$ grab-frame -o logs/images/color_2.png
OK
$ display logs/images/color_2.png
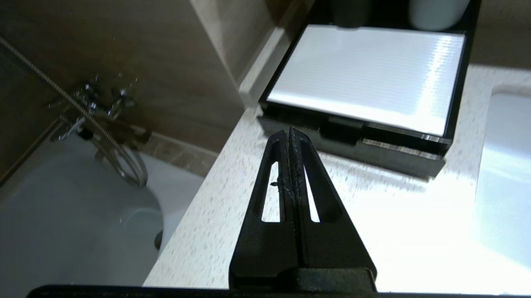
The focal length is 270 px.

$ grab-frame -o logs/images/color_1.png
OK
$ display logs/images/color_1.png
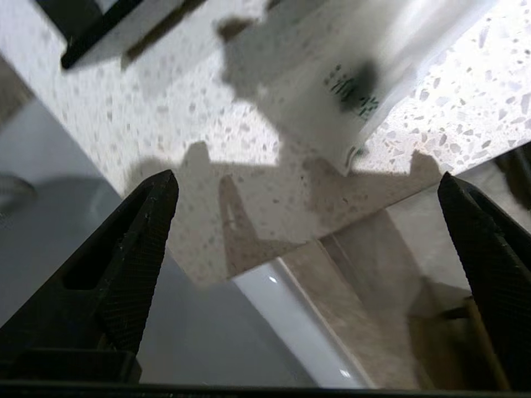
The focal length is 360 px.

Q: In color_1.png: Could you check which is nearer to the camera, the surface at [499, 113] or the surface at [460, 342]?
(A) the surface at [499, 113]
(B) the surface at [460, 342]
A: A
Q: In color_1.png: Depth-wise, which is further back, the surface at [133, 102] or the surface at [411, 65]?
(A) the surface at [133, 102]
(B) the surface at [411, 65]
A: A
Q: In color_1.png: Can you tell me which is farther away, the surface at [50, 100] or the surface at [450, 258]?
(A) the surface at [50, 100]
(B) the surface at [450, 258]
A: B
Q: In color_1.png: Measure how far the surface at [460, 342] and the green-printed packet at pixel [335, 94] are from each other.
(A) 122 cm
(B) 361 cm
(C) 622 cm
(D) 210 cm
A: A
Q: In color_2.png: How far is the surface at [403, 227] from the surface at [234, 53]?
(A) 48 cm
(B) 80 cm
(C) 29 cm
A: C
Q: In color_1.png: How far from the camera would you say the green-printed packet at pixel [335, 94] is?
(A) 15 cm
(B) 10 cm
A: A
